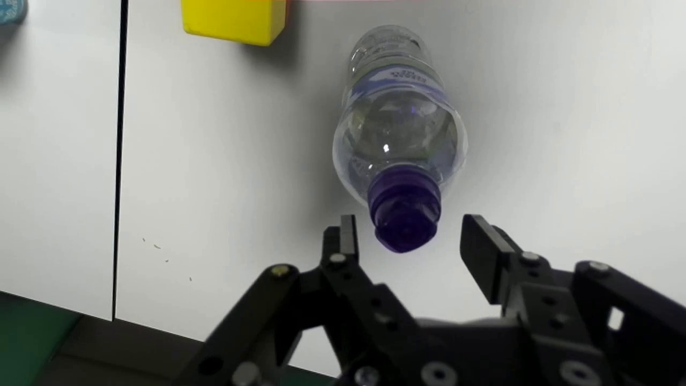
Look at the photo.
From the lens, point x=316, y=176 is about 44.8 centimeters away.
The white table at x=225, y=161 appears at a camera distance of 44.4 centimeters.
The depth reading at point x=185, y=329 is 63.8 centimeters.
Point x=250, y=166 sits 44.7 centimeters from the camera.
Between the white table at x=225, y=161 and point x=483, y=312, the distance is 41.3 centimeters.
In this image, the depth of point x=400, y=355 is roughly 7.7 centimeters.
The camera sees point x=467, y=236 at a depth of 16.8 centimeters.
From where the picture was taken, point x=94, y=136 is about 43.5 centimeters away.
